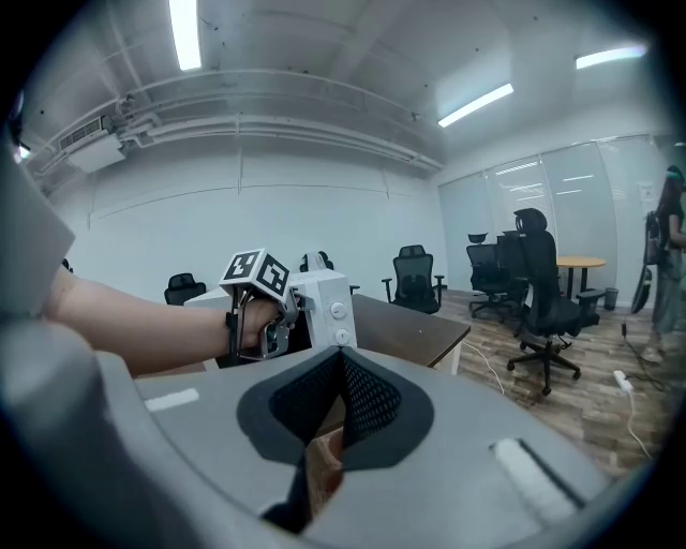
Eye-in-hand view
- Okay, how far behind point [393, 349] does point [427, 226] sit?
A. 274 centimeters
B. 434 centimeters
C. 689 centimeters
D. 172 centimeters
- A. 274 centimeters
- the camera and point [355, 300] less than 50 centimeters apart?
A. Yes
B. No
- B. No
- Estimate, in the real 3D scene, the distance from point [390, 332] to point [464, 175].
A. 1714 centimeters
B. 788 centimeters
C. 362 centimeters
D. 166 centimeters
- C. 362 centimeters
